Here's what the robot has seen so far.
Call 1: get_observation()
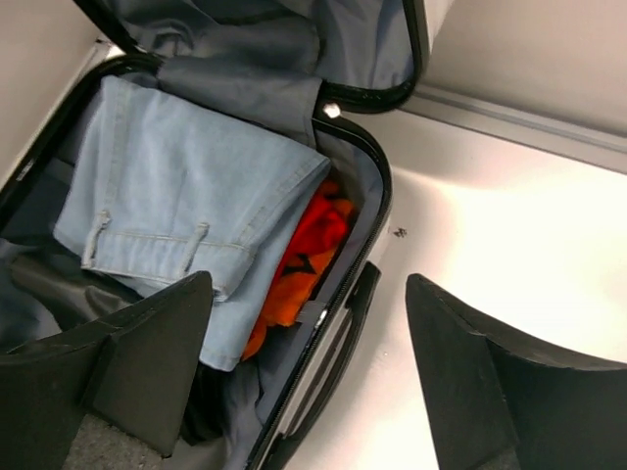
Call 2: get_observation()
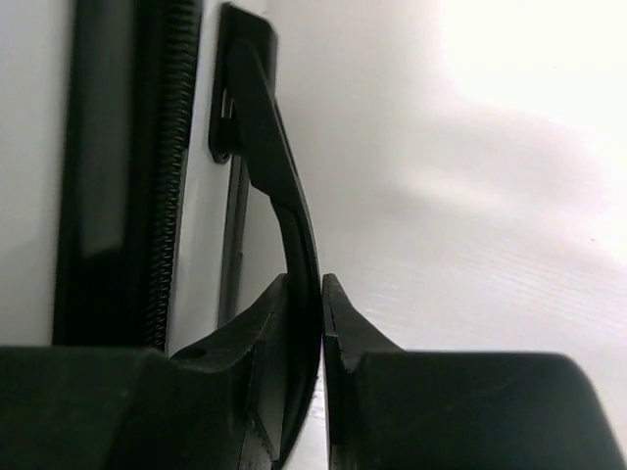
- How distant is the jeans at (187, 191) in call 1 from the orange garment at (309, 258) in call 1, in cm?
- Best guess: 13 centimetres.
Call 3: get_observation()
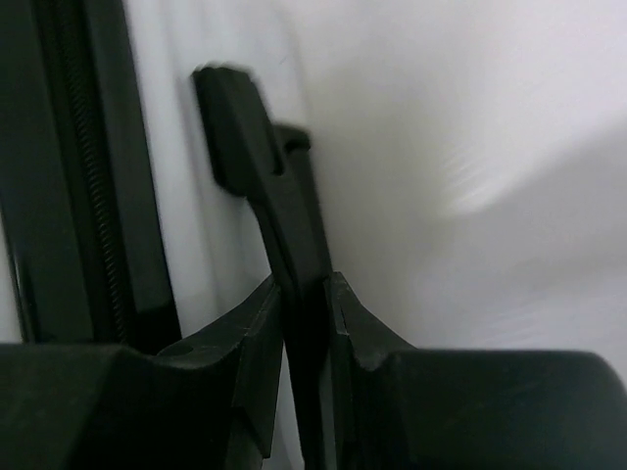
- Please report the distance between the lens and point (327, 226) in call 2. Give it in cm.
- 20 centimetres from the camera.
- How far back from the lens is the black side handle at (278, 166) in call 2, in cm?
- Estimated at 13 centimetres.
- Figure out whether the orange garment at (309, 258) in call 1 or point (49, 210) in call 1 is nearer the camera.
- The orange garment at (309, 258) in call 1, by the look of it.
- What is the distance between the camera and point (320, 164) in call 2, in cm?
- Maybe 19 centimetres.
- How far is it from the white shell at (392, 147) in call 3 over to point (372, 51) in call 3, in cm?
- Roughly 5 centimetres in a straight line.
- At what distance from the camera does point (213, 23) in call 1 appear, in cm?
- I'd say 43 centimetres.
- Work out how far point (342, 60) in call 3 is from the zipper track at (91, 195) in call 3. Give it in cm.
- It's about 14 centimetres.
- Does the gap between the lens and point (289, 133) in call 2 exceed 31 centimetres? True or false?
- False
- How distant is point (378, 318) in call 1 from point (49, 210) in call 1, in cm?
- That's roughly 42 centimetres.
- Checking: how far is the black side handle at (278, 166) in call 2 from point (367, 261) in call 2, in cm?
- Just about 9 centimetres.
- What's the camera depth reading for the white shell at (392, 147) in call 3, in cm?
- I'd say 18 centimetres.
